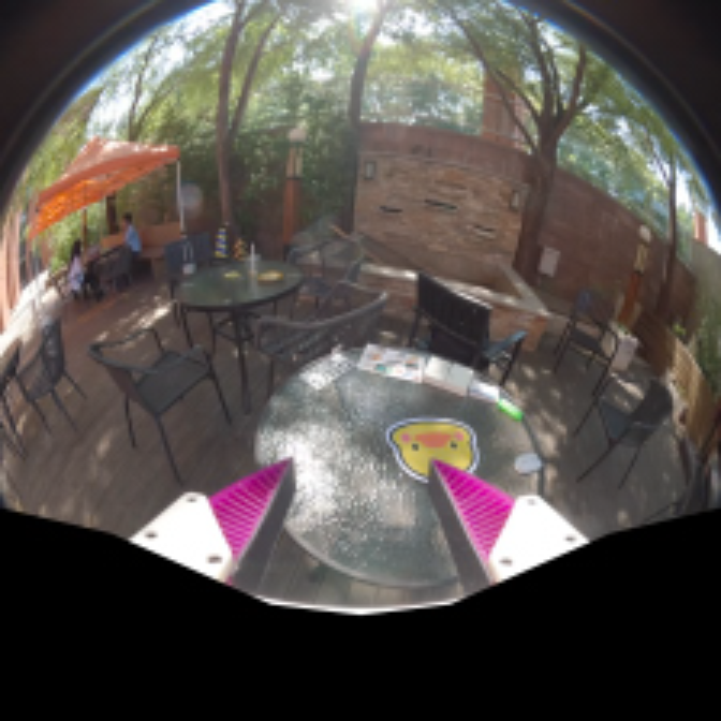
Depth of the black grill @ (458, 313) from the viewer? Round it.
1.3 m
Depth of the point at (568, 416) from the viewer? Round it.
1.8 m
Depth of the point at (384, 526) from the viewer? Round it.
0.5 m
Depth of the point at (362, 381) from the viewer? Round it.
0.9 m
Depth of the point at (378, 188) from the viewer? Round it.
3.7 m
